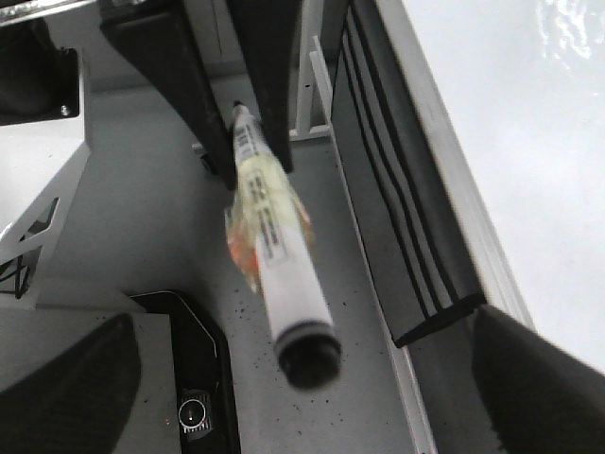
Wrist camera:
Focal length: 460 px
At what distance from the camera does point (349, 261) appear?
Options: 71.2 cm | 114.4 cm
114.4 cm
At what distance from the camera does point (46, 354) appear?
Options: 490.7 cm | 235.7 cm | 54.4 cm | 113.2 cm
54.4 cm
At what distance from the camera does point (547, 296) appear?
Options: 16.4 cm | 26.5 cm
26.5 cm
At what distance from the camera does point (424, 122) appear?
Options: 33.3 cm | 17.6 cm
33.3 cm
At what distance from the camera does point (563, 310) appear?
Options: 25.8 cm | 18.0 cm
25.8 cm
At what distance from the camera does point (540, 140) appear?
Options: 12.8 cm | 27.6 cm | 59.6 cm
27.6 cm
